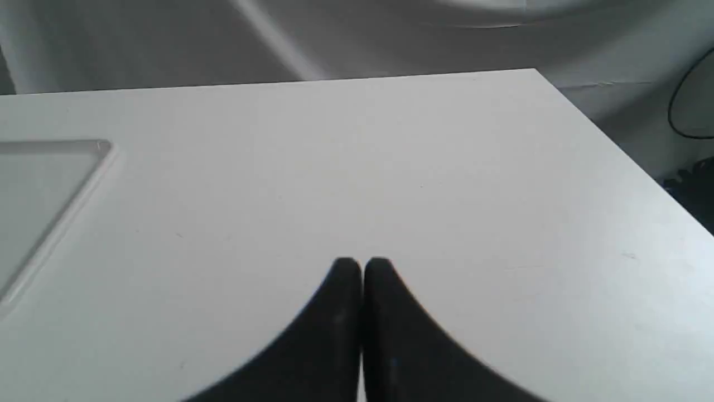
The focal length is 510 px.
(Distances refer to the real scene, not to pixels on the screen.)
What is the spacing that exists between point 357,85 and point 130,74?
906 millimetres

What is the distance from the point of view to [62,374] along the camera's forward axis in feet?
1.03

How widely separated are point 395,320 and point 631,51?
1509 mm

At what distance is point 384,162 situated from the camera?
0.52 metres

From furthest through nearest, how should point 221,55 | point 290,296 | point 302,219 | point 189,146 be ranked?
point 221,55 → point 189,146 → point 302,219 → point 290,296

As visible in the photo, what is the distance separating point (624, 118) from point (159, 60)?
130.1 centimetres

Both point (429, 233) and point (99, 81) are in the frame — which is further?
point (99, 81)

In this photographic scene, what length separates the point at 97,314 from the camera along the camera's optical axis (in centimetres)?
35.3

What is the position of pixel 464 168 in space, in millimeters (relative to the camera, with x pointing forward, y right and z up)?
(503, 101, 3)

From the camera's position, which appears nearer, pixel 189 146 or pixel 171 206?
pixel 171 206

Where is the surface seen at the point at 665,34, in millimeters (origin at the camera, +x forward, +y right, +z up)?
(1355, 803, 364)

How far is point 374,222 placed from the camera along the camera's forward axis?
0.43m

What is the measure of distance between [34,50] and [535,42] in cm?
128.0

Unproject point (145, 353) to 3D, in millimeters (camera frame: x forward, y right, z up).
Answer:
(325, -138, -115)

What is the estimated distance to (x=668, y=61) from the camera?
1396 mm

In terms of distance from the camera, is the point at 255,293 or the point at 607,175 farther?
the point at 607,175

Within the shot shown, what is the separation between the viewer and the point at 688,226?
42.3cm

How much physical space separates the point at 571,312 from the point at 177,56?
4.002ft

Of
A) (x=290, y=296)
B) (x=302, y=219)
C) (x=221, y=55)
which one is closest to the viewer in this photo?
(x=290, y=296)

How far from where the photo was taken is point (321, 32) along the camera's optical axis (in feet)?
4.32

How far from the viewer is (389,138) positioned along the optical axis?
0.55 m

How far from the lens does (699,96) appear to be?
146.7 centimetres

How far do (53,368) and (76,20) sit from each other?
1.18 m
